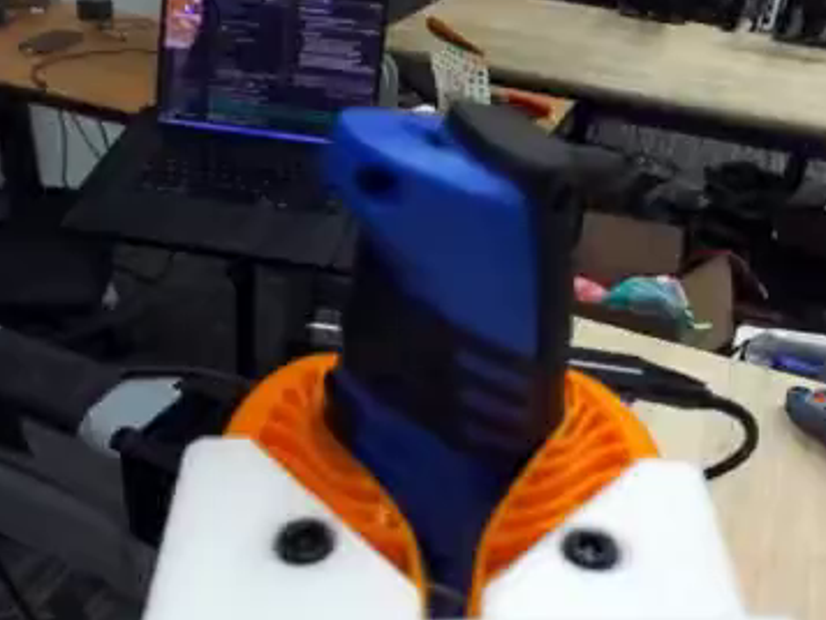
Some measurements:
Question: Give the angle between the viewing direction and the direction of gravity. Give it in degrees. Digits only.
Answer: 61

